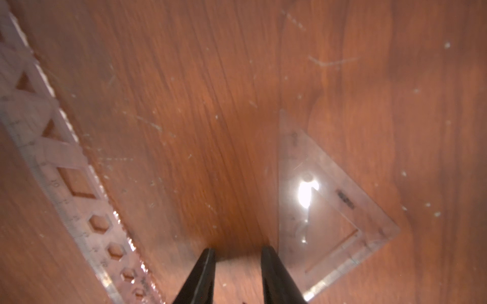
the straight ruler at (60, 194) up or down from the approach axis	Up
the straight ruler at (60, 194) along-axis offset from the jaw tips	1.3 centimetres
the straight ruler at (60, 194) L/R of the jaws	Left
